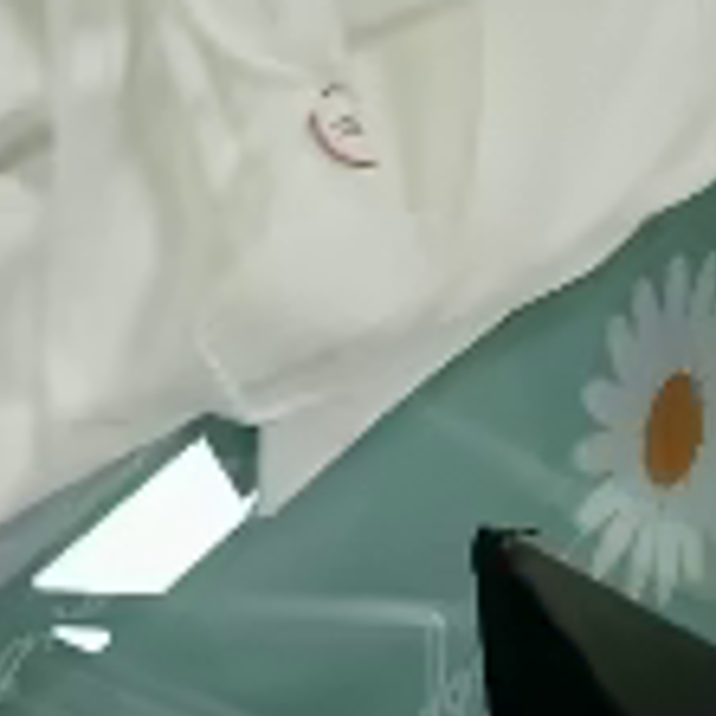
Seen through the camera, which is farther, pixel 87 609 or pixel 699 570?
pixel 699 570

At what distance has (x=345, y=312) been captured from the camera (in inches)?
14.70

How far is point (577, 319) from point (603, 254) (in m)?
0.02

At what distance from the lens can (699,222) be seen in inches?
20.65

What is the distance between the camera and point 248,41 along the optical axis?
34.4 cm

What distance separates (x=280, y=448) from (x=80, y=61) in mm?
118

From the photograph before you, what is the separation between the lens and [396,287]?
1.259ft

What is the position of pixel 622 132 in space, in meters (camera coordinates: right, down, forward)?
(0.076, -0.065, 0.455)

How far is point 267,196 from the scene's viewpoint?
0.35 meters

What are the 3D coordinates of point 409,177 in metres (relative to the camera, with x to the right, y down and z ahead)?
(0.013, -0.045, 0.387)

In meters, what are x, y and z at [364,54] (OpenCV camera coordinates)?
(0.002, -0.073, 0.375)

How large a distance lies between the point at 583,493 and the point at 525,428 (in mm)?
41

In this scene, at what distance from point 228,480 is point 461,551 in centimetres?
10.1

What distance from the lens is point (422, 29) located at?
38.8 centimetres

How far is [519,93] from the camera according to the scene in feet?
1.36

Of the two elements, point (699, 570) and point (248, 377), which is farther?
point (699, 570)

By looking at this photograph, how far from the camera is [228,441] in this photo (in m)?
0.37

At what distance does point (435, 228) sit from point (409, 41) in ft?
0.15

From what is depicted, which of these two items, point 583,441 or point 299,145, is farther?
point 583,441

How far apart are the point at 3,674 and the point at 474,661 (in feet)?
0.57

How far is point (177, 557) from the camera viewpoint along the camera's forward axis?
0.37m
